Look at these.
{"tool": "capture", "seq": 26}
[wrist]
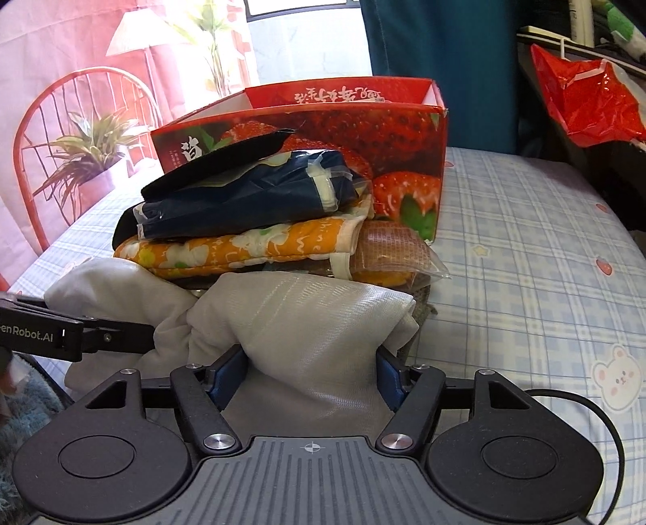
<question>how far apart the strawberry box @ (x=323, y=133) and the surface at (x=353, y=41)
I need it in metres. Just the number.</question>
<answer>1.96</answer>
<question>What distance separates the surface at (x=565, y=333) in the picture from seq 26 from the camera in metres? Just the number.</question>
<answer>0.17</answer>
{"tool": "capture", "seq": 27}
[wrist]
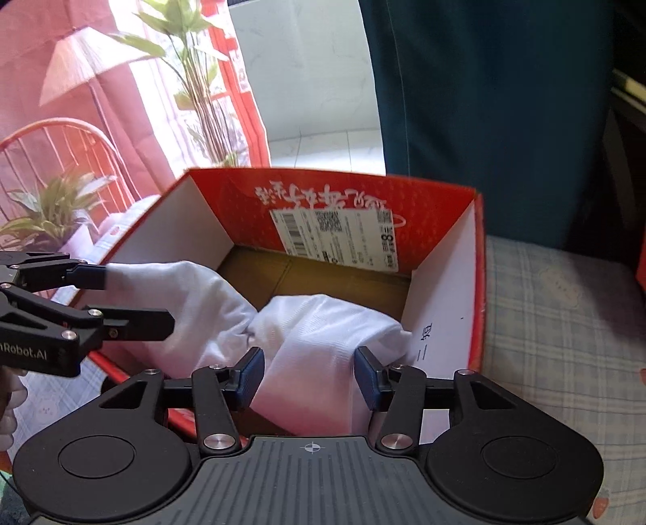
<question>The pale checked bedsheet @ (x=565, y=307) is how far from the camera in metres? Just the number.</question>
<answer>0.26</answer>
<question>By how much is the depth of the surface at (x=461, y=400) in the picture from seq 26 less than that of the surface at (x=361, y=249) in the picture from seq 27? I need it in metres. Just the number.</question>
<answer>0.22</answer>
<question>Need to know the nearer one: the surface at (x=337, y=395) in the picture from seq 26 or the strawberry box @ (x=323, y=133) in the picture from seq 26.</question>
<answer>surface at (x=337, y=395) in the picture from seq 26</answer>
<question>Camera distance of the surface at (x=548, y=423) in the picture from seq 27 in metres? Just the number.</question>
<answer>0.05</answer>
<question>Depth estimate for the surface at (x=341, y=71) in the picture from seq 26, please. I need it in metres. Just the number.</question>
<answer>1.66</answer>
